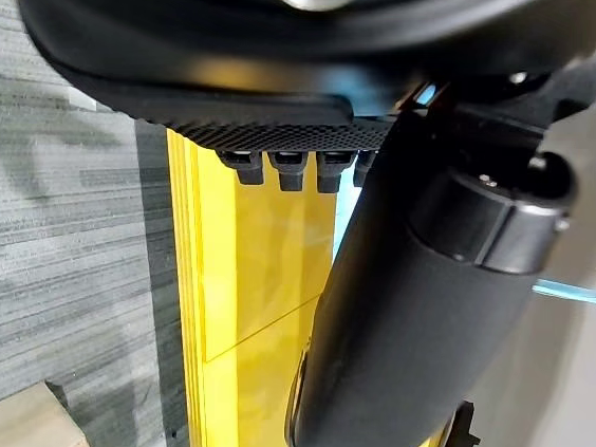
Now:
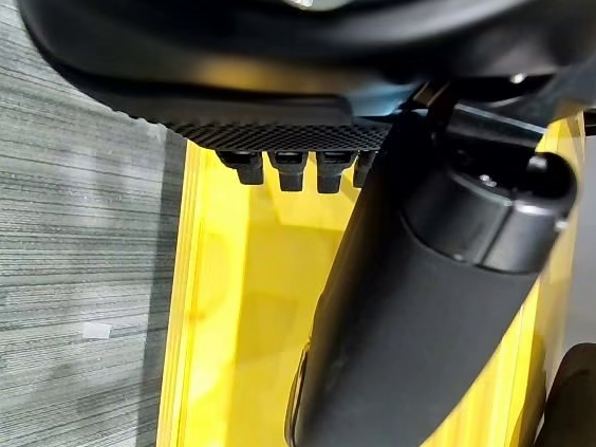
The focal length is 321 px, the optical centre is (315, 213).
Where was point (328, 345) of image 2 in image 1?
on the gripper
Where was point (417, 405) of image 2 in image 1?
on the gripper
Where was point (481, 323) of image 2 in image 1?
on the gripper
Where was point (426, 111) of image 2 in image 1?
on the gripper
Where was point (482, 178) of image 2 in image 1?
on the gripper
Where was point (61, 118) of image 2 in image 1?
out of view
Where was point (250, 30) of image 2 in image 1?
on the gripper
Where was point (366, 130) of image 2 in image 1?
on the gripper
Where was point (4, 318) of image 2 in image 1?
out of view
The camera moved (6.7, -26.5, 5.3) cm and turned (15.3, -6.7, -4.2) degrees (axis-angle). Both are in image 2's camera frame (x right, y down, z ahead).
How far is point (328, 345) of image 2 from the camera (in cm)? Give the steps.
In image 1: it moves with the camera, so can't triangulate
Depth by eye ≈ 7.4 cm
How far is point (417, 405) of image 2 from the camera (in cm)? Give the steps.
In image 1: it moves with the camera, so can't triangulate
Depth by eye ≈ 7.3 cm
